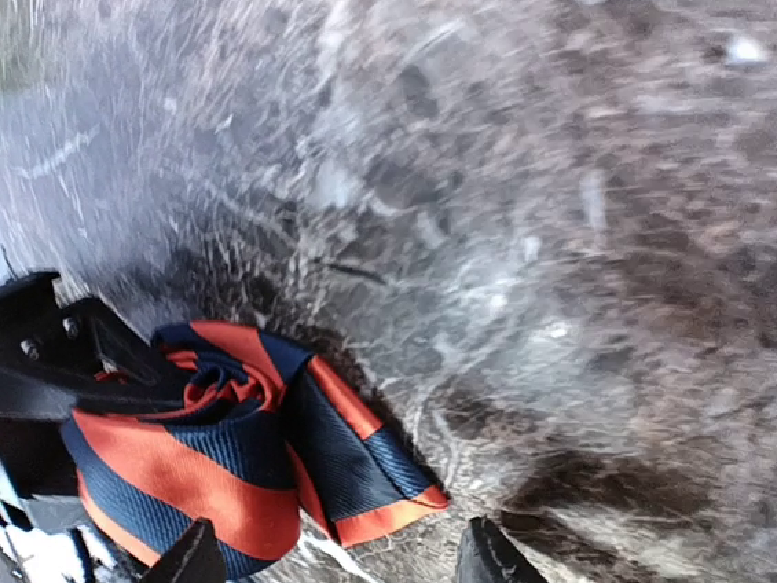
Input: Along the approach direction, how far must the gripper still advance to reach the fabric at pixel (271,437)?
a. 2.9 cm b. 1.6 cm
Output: a
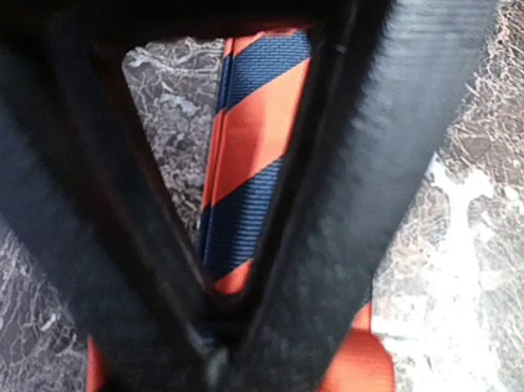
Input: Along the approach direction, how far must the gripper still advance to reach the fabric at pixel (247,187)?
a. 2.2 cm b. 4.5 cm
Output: b
